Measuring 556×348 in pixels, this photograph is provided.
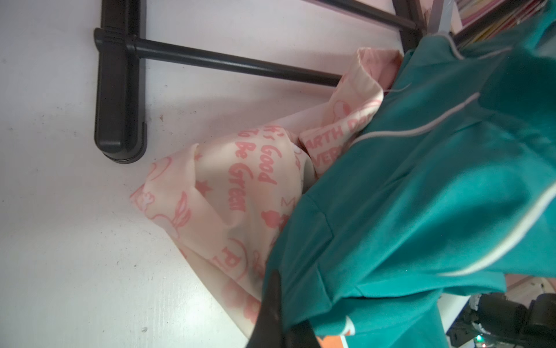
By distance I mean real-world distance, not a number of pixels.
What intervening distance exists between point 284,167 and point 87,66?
10.28 inches

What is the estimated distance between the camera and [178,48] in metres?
0.225

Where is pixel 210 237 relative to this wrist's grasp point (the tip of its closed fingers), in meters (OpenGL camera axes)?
(-0.036, 0.018, -0.008)

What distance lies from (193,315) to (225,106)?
0.804 ft

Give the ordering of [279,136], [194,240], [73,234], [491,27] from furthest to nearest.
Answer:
[491,27] → [73,234] → [279,136] → [194,240]

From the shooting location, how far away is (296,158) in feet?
0.431

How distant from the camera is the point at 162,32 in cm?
25.7

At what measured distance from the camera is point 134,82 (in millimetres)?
209

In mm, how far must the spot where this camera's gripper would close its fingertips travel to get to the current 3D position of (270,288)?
18

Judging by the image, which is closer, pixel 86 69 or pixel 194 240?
pixel 194 240

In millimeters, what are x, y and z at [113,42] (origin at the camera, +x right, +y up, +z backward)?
(-169, 123, -199)

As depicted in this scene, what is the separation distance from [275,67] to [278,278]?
0.258 m

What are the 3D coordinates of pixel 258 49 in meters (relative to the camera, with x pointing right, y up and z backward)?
(-0.033, 0.180, -0.308)

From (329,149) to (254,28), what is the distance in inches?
10.69

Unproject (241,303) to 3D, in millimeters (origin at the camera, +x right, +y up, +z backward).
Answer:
(-25, -82, -128)

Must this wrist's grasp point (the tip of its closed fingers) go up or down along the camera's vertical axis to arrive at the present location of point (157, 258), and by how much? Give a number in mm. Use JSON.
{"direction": "down", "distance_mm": 41}

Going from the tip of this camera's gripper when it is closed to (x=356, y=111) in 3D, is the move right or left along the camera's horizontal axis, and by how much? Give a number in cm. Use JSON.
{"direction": "right", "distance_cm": 5.8}

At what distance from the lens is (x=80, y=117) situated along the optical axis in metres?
0.210

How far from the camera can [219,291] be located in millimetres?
127

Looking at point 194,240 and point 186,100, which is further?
point 186,100

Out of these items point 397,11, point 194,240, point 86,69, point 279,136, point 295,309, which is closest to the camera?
point 295,309

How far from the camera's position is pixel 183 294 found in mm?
221

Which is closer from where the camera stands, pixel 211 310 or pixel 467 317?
pixel 211 310

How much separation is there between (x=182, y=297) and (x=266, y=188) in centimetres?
18.6

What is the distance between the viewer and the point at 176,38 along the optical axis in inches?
10.32

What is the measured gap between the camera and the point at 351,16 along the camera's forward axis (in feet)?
1.330

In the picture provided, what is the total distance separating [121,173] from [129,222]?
2.03 inches
